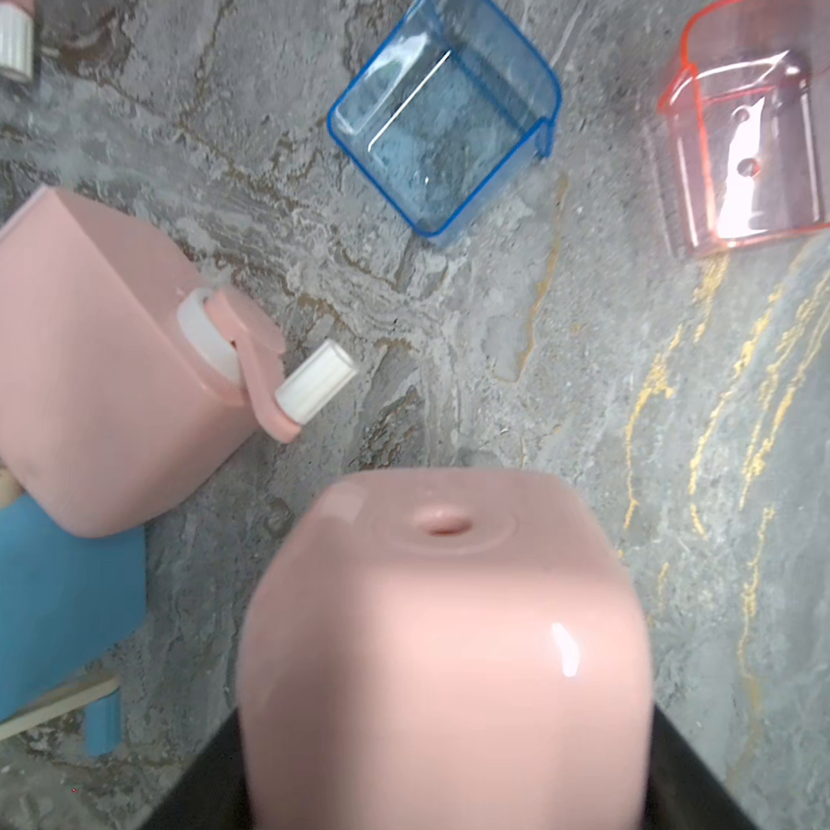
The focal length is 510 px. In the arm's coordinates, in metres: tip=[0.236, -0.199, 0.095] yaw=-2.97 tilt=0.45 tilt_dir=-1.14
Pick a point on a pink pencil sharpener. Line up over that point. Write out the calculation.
Pink pencil sharpener: at (443, 670)
Going straight down, the gripper lands at: (452, 696)
Error right in the image ≈ 0.004 m
Error up in the image ≈ 0.023 m
Image right, in the arm's axes = (cos(yaw), sin(yaw)) = (cos(-2.97), sin(-2.97)) = (-0.985, -0.171)
Image up, in the arm's axes = (-sin(yaw), cos(yaw)) = (0.171, -0.985)
Move = error right × image right + error up × image up = 0.004 × (-0.985, -0.171) + 0.023 × (0.171, -0.985) = (0.000, -0.023) m
New position = tip + move = (0.236, -0.199) + (0.000, -0.023) = (0.236, -0.222) m
Distance to move = √(0.000² + (-0.023)²) = 0.023 m
Lined up to begin with (within 0.02 m)? 0.023 ≥ 0.02, so no
